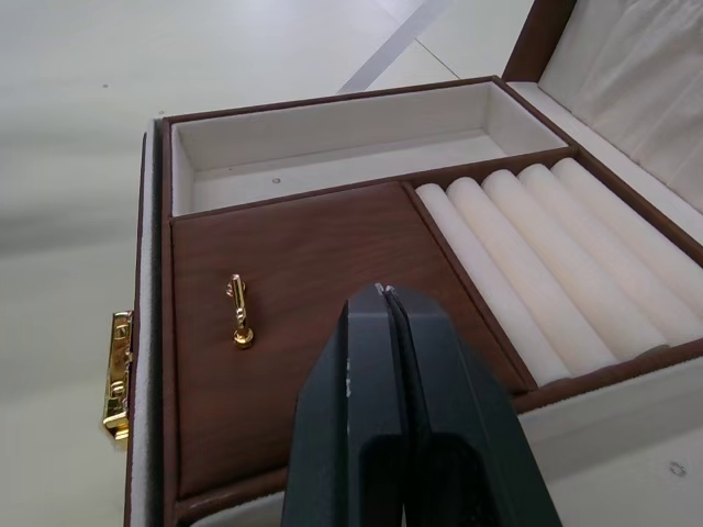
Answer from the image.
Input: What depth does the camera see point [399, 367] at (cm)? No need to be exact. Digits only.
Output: 7
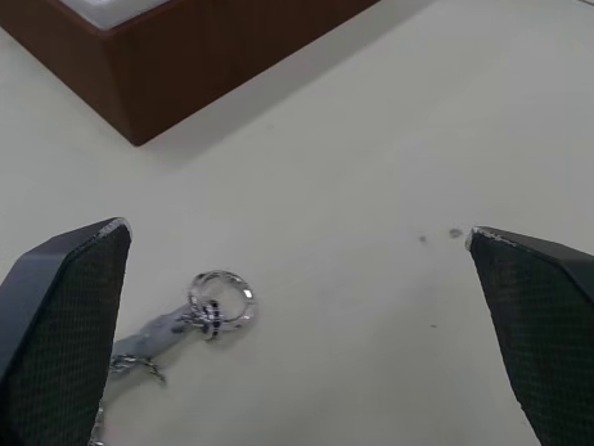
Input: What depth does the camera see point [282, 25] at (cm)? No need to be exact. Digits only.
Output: 21
